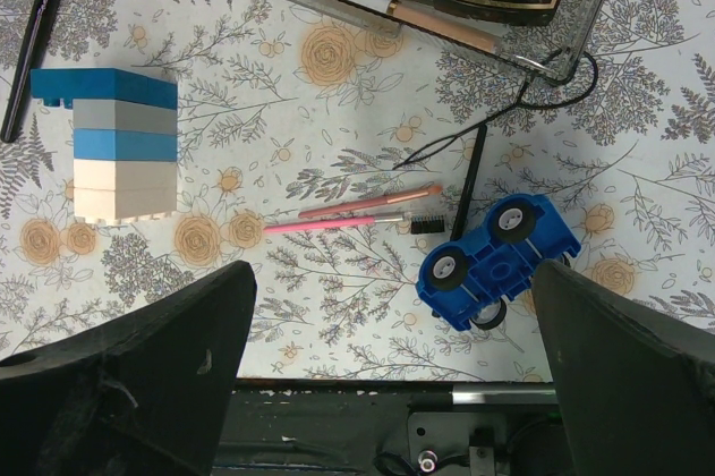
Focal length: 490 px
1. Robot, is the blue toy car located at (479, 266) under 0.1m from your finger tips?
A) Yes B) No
B
